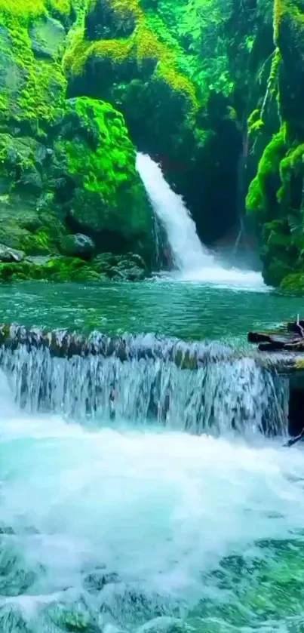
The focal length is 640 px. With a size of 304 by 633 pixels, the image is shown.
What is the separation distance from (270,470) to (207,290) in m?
9.07

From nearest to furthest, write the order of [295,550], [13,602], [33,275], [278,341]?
[13,602] < [295,550] < [278,341] < [33,275]

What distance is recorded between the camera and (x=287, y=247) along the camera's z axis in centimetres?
1614

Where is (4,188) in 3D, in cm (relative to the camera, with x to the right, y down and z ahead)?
(-441, -382, 1894)

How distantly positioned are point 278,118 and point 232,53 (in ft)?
17.2

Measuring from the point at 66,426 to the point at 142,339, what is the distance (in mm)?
1401

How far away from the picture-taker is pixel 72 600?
12.4 feet

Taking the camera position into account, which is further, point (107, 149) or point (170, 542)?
point (107, 149)

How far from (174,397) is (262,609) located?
12.1 feet

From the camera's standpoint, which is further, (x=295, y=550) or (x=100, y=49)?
(x=100, y=49)

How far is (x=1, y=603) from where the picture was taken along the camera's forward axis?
3.72 meters

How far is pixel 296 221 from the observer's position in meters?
15.8

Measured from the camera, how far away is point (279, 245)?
1634 cm

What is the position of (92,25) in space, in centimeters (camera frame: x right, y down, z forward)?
(-217, -1061, 2314)

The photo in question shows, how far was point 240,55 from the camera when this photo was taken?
2119 cm

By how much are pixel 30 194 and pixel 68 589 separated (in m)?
16.5

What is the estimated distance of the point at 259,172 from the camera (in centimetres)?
1719

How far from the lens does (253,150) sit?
1928 cm

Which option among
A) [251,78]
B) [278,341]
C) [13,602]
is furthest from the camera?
[251,78]

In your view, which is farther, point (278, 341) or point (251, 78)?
point (251, 78)

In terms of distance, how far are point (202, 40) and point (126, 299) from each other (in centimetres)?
1494

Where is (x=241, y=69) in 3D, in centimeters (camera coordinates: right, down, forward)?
(298, -820, 2111)

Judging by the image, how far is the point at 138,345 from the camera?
7660 millimetres
